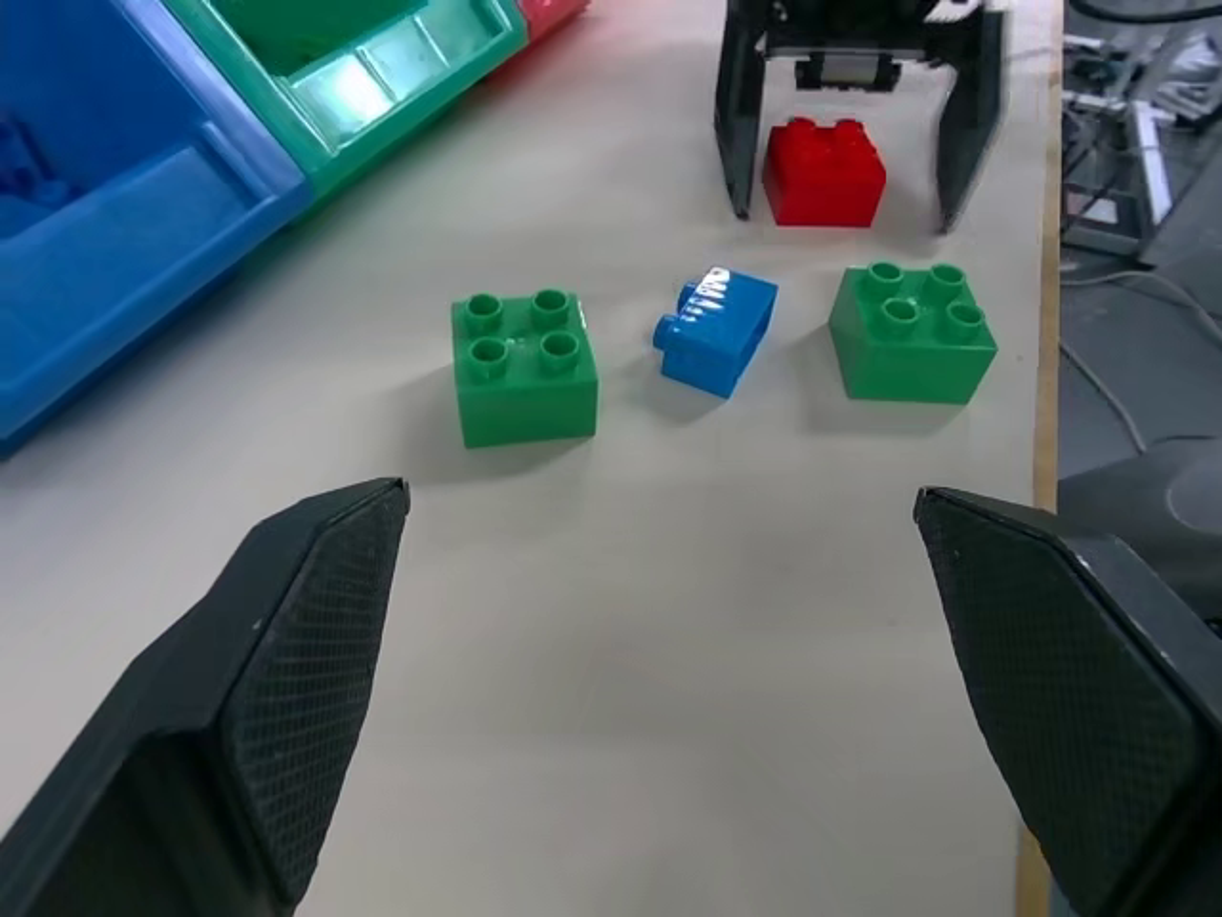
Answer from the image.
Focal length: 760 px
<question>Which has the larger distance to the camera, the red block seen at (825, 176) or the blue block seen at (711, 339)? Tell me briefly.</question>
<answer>The red block is more distant.</answer>
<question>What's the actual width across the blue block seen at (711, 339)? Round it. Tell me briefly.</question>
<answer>Looks like 0.02 metres.</answer>
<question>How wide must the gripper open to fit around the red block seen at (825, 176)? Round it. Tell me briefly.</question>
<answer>Close to 0.04 metres.</answer>
